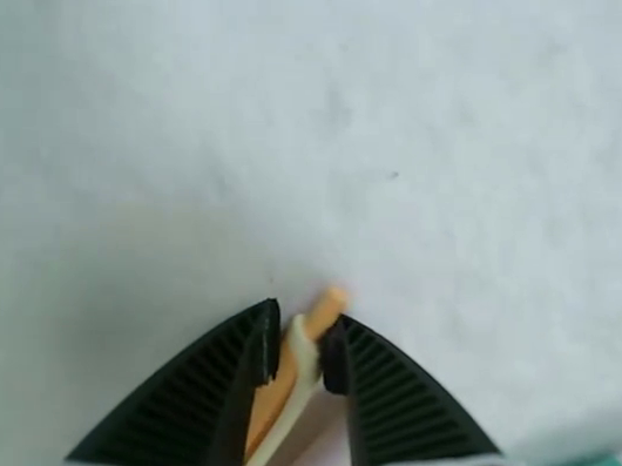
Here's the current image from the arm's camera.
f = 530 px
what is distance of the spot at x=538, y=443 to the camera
about 0.138 metres
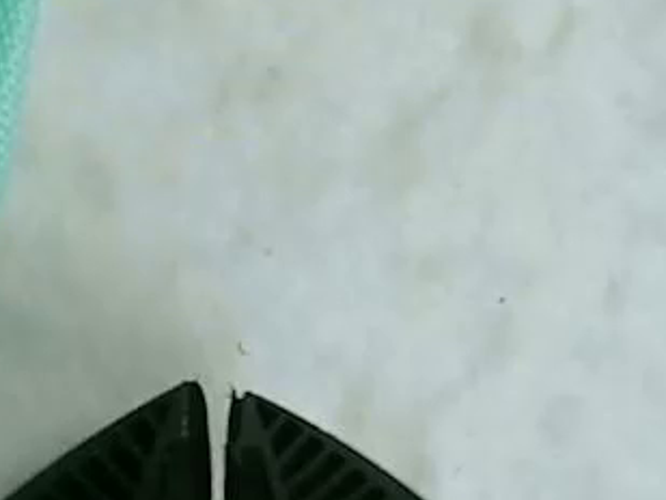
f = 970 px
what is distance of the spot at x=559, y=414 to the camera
about 0.165 metres
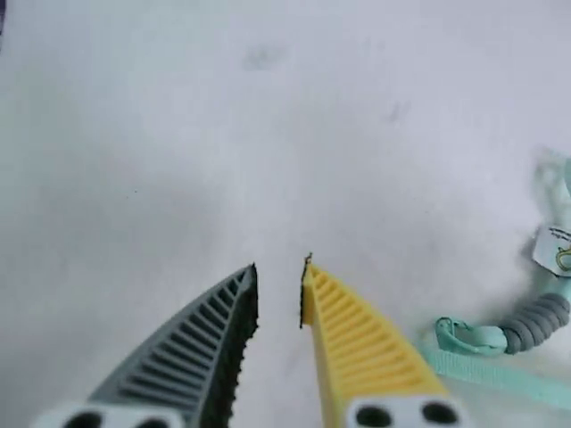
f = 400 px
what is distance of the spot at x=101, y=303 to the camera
about 0.183 metres
